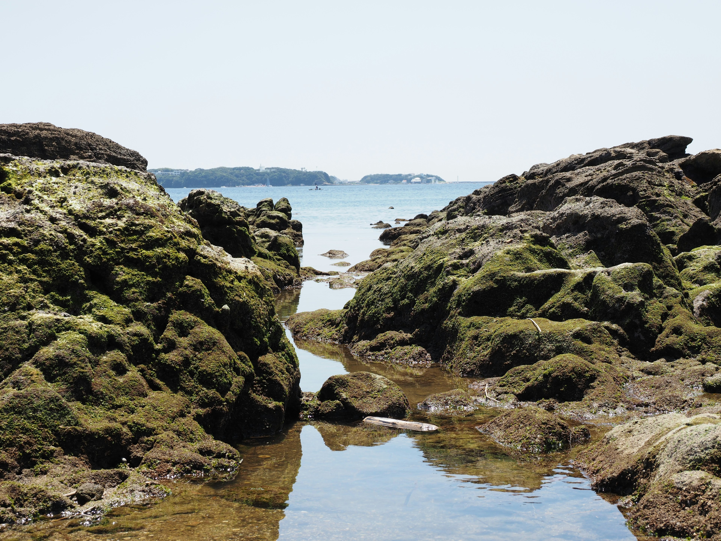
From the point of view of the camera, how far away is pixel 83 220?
10.5 meters

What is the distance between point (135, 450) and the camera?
854 centimetres

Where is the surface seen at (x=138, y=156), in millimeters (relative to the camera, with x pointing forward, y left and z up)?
(30969, 11033, 5677)

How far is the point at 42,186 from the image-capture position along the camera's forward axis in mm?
10703

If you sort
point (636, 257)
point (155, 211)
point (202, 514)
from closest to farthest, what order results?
point (202, 514), point (155, 211), point (636, 257)

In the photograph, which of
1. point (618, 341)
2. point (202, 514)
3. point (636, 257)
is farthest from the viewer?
point (636, 257)

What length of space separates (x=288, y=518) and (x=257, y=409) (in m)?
3.44

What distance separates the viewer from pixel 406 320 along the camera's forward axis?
18.9 meters

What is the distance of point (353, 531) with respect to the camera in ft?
24.4

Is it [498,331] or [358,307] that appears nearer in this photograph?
[498,331]

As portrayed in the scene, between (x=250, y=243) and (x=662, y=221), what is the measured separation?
60.1 ft

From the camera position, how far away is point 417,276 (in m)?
19.5

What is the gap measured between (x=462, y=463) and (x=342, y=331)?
432 inches

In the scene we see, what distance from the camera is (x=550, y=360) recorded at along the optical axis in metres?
13.5

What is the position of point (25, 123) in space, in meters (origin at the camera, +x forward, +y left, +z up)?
(27.48, 14.75, 6.45)

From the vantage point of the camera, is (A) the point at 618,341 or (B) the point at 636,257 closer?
(A) the point at 618,341

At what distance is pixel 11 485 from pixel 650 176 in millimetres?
25002

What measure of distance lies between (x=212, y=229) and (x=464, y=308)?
14270 mm

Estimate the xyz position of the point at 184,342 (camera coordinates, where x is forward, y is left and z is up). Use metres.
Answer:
(10.33, 2.92, -1.19)

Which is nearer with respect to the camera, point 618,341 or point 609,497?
point 609,497

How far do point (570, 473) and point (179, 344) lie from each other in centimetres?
640

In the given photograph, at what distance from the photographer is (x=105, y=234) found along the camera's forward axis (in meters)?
10.5

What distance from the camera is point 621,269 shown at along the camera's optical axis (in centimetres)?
1600
